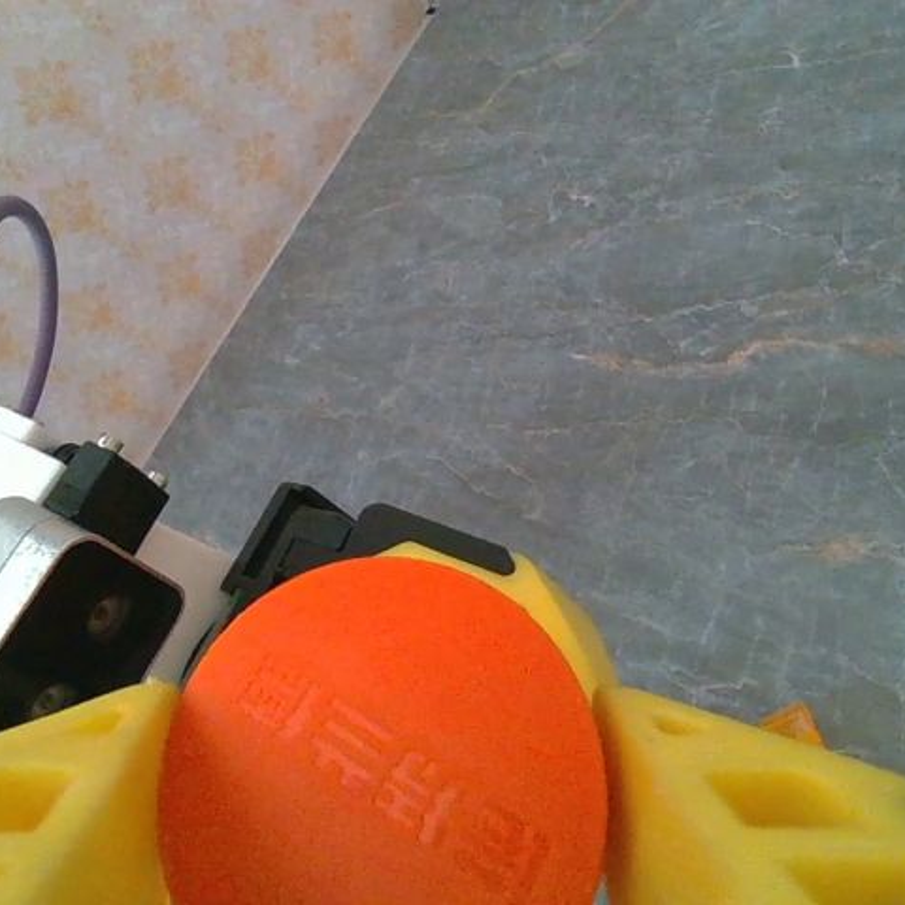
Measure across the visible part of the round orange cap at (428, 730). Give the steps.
Physical size ~ 4.7 cm
Edge pixels: (170, 730), (596, 730)
Size in the image = 596 - 170 = 426 px
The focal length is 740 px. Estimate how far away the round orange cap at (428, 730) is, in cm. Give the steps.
Distance from the camera = focal length * physical size / size in the image = 740 * 4.7 / 426 = 8.2 cm
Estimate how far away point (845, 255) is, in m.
0.37
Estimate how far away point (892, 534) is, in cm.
31.6
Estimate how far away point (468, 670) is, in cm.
8.3
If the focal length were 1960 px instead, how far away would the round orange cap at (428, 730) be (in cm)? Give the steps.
Distance from the camera = focal length * physical size / size in the image = 1960 * 4.7 / 426 = 21.6 cm
